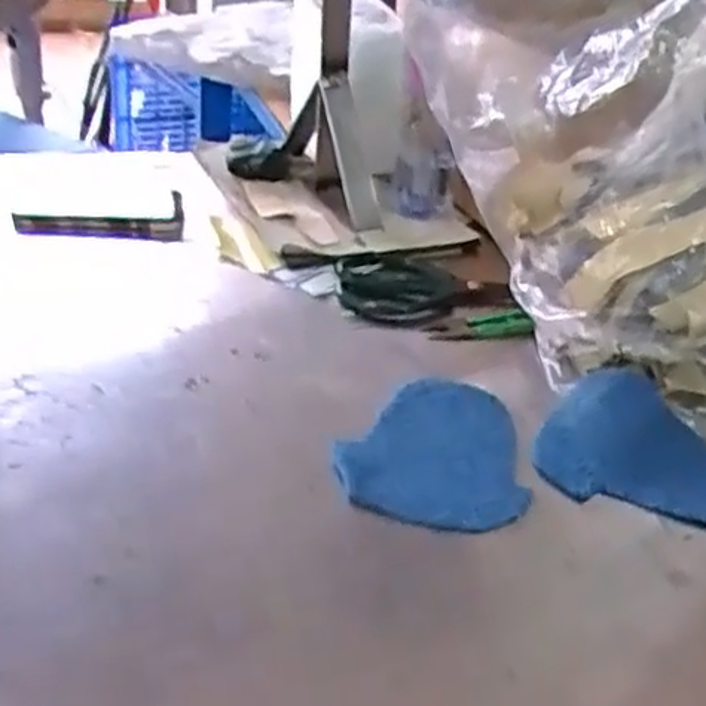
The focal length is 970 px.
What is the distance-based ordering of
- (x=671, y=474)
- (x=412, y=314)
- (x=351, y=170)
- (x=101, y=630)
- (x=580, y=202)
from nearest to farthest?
(x=101, y=630), (x=671, y=474), (x=580, y=202), (x=412, y=314), (x=351, y=170)

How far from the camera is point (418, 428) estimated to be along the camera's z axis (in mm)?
669

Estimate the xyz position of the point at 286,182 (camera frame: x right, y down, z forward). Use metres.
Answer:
(-0.072, -0.185, 1.071)

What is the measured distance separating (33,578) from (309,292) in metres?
0.394

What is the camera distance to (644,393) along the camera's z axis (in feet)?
2.323

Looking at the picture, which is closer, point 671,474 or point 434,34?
point 671,474

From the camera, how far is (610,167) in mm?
728

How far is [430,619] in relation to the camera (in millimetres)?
525

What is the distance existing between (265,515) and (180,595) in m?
0.078

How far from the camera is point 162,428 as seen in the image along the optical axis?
662 millimetres

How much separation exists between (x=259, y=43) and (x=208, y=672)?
1.163 meters

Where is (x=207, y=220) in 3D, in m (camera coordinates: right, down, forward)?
(-0.134, -0.122, 0.919)

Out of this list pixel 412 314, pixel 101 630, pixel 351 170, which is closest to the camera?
pixel 101 630

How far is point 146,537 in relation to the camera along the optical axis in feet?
1.860

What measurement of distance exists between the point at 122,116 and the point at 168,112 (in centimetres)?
19.6

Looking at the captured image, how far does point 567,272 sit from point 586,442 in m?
0.151

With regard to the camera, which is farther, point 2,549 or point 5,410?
point 5,410

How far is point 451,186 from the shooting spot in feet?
3.476

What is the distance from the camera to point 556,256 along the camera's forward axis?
29.97 inches

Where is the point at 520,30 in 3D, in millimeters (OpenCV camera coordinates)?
(147, -281, 847)

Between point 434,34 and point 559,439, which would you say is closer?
point 559,439

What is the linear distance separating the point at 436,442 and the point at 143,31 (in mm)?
1108

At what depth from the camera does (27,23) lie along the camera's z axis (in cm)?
216.2
